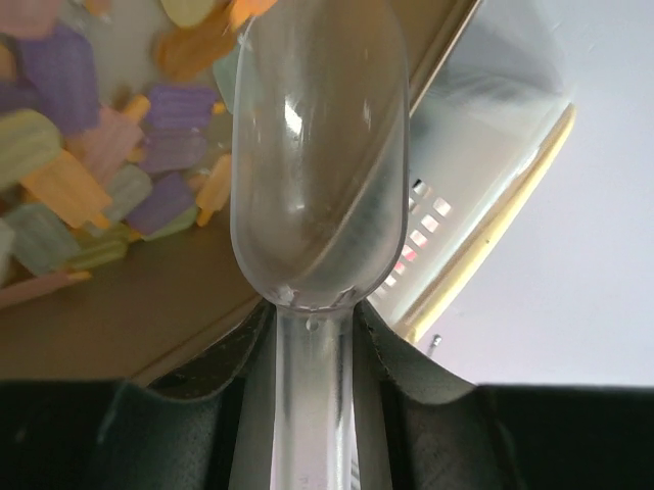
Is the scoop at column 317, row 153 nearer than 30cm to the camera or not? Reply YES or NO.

YES.

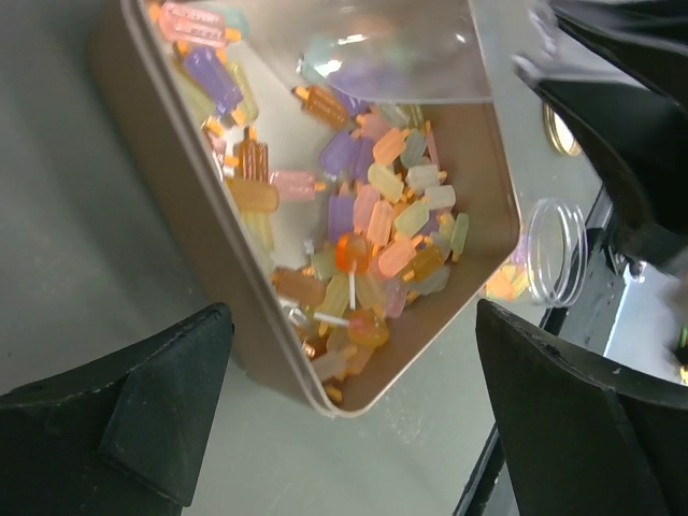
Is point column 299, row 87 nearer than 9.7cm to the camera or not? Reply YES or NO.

NO.

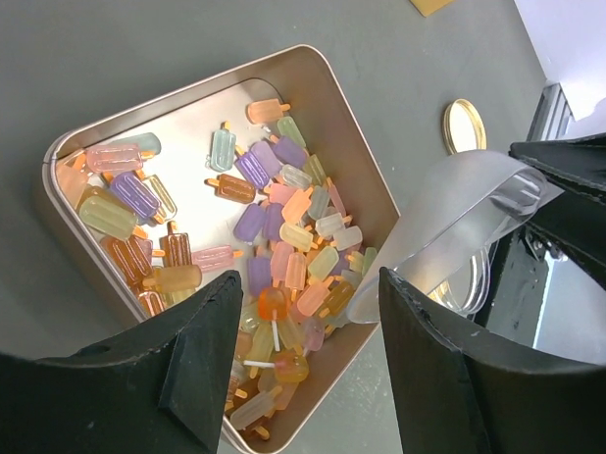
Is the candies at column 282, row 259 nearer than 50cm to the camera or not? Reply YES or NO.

YES.

